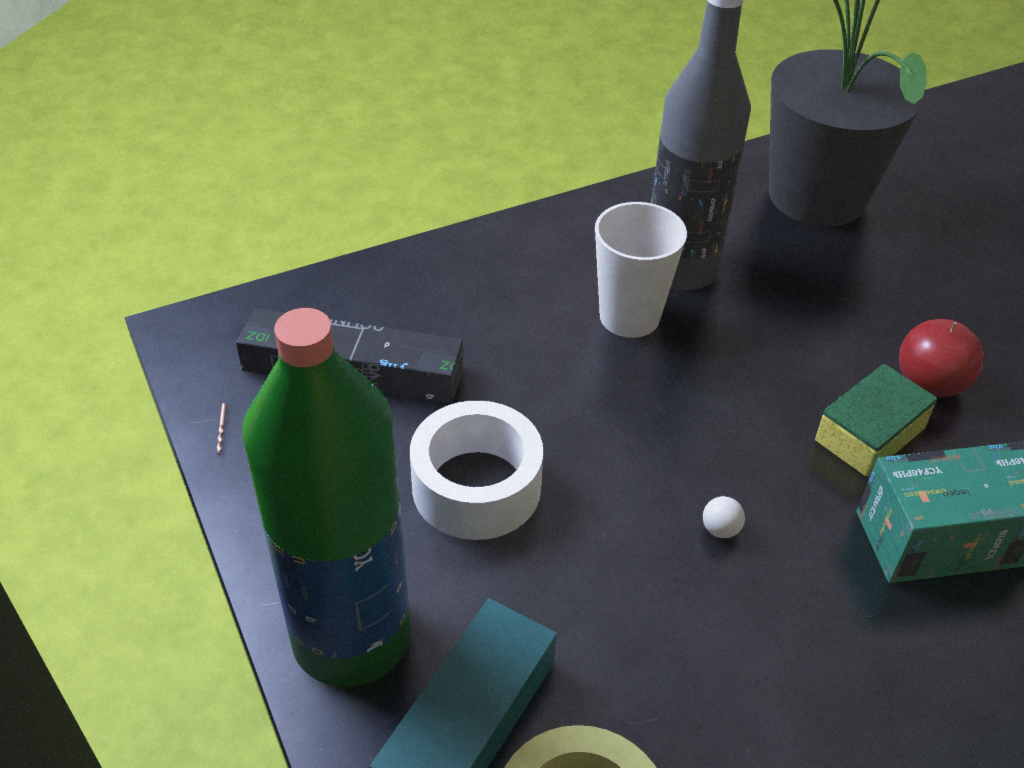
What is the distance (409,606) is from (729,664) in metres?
0.240

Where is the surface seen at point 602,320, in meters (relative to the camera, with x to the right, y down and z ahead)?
(0.085, -0.060, 1.066)

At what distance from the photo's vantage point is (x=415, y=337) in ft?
3.278

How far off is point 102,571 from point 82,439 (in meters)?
0.322

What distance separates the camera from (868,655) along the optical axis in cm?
83.0

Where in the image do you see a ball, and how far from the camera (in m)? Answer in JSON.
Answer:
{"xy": [723, 517], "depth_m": 0.878}

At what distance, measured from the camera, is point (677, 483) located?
938 mm

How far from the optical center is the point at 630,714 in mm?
794

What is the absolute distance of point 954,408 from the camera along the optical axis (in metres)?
1.003

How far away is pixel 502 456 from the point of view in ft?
3.122

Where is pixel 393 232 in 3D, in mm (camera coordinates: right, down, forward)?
(-275, -352, 2626)

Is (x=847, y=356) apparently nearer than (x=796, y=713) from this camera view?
No

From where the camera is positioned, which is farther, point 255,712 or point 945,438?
point 255,712

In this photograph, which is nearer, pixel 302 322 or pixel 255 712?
pixel 302 322

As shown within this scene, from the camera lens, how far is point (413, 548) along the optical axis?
0.888 m

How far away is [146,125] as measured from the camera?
2907mm

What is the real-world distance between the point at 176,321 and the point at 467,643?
462 mm

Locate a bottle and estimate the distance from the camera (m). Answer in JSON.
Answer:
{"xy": [330, 506], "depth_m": 0.654}

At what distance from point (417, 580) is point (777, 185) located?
58.8cm
